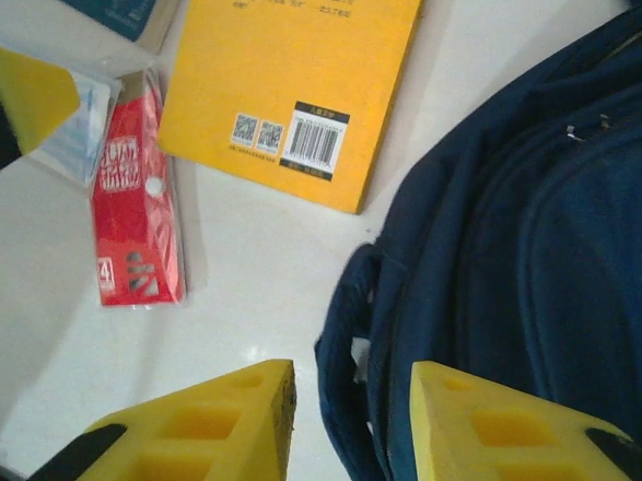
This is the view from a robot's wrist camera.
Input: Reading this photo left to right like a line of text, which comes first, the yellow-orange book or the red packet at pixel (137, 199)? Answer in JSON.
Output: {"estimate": "the red packet"}
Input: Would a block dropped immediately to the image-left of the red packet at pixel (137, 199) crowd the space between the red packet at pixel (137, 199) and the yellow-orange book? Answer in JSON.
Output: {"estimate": "no"}
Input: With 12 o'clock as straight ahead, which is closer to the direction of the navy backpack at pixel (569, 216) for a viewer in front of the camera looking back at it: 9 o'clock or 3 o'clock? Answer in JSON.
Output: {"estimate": "9 o'clock"}
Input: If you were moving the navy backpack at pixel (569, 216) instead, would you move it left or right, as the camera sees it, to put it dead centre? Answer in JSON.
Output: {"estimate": "left"}
